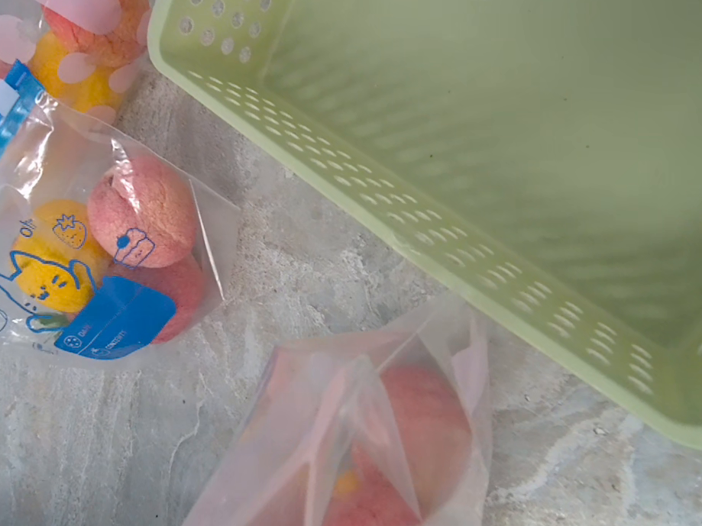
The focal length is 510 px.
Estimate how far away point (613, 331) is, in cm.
22.8
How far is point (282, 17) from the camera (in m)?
0.32
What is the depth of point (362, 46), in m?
0.30
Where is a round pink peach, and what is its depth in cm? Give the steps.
Location: (143, 208)
Endpoints: (89, 221), (195, 204)
Size in pixels = sqrt((195 - 89)^2 + (221 - 204)^2) = 107 px
Actual size: about 5.8 cm
Depth = focal length * actual size / size in pixels = 510 * 5.8 / 107 = 27.6 cm
